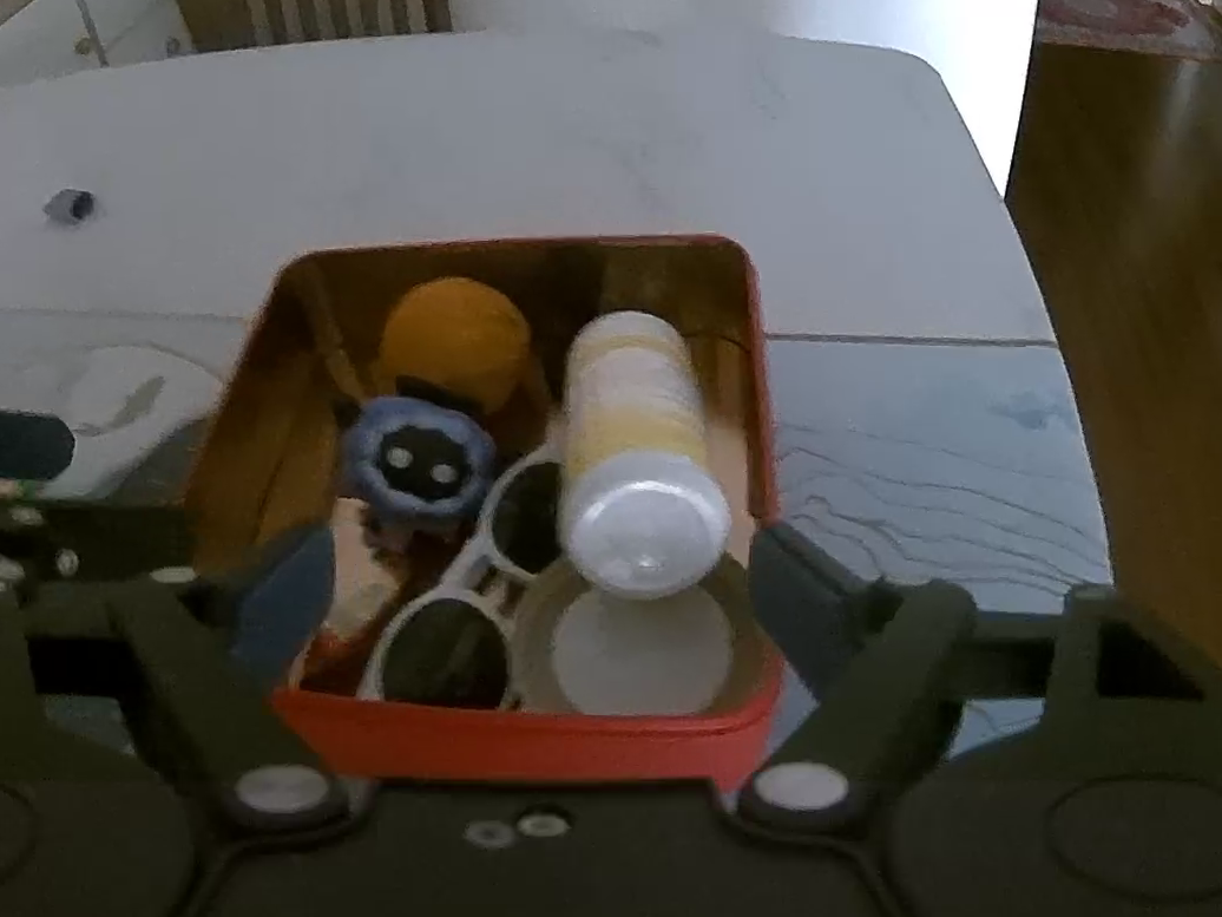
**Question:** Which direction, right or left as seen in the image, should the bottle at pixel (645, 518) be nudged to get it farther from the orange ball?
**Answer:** right

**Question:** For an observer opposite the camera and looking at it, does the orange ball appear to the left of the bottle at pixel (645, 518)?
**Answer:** no

